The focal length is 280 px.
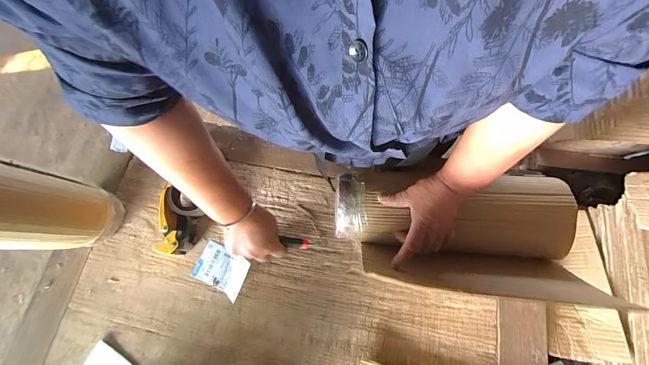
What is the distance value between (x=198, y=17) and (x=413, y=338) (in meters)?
0.56

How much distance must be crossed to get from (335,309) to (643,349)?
493 mm

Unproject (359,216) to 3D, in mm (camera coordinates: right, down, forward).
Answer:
(58, 56, 462)

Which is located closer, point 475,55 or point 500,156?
point 475,55

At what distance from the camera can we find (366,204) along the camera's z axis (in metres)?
0.46

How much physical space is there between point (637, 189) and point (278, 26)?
71.4 cm

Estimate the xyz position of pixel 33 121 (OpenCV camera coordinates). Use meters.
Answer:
(-1.594, -0.334, 1.538)

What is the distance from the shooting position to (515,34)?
144 millimetres

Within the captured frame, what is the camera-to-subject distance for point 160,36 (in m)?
0.17

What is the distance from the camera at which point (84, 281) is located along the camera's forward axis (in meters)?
0.56

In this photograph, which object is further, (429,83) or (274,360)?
(274,360)

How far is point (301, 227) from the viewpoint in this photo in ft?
1.93

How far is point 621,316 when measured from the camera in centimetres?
47.7

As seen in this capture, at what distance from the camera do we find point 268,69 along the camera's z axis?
0.558 ft

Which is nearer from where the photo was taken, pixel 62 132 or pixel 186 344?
pixel 186 344

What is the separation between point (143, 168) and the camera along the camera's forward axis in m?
0.65

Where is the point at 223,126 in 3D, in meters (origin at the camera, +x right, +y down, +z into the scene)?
(-0.238, -0.132, 0.665)

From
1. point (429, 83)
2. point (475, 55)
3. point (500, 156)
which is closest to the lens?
point (475, 55)

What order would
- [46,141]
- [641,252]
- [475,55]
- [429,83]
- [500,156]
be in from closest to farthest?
[475,55] → [429,83] → [500,156] → [641,252] → [46,141]

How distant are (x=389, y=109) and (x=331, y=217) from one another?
0.42 meters

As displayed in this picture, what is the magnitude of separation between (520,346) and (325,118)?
0.55 metres

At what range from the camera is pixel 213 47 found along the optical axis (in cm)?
18.0

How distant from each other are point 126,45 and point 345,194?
346 mm
